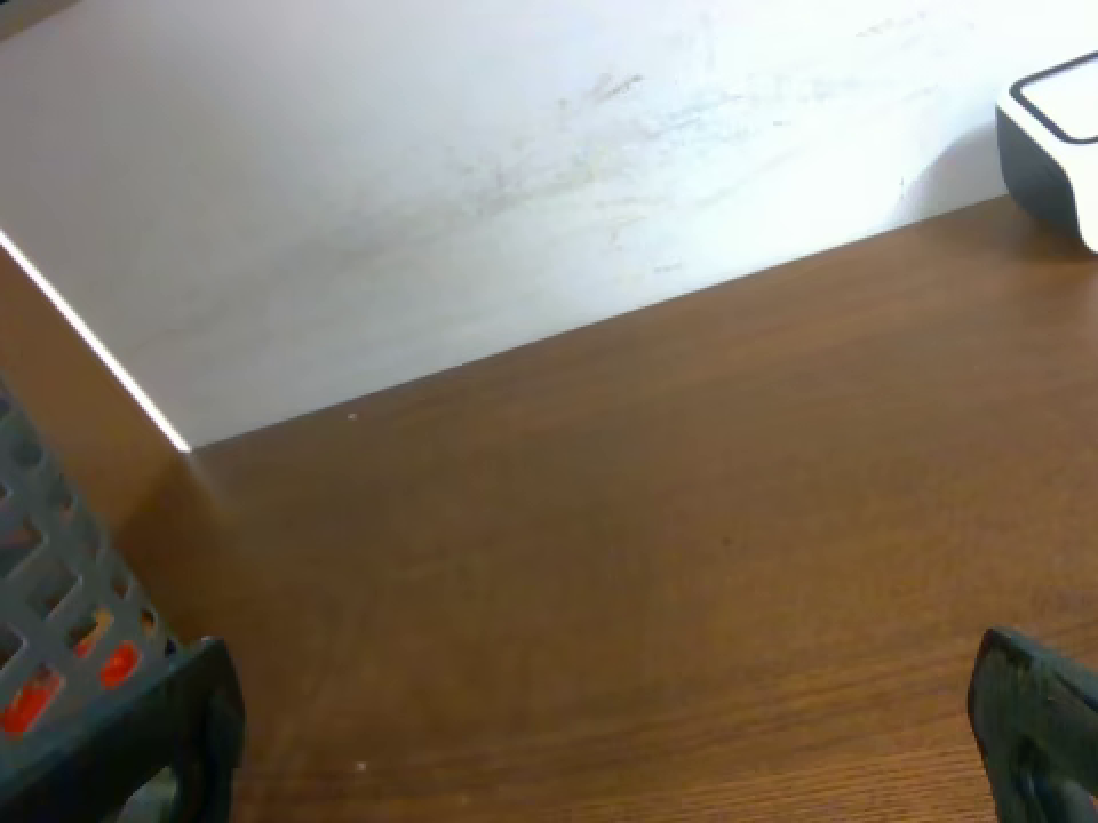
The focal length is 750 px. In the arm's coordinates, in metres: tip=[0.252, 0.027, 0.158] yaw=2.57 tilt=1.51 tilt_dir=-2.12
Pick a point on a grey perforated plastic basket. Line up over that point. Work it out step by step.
Grey perforated plastic basket: pixel (17, 616)
Where the gripper would land: below the image
Offset right in the image ≈ -0.236 m
Offset up in the image ≈ 0.123 m
Image right, in the arm's axes = (cos(yaw), sin(yaw)) = (cos(2.57), sin(2.57)) = (-0.841, 0.541)
Image up, in the arm's axes = (-sin(yaw), cos(yaw)) = (-0.541, -0.841)
Move = offset right × image right + offset up × image up = -0.236 × (-0.841, 0.541) + 0.123 × (-0.541, -0.841) = (0.132, -0.231) m
Goal = tip + move = (0.252, 0.027) + (0.132, -0.231) = (0.384, -0.204) m
Distance to move = √(0.132² + (-0.231)²) = 0.266 m
Lined up before moving (within 0.02 m)? 0.266 ≥ 0.02, so no
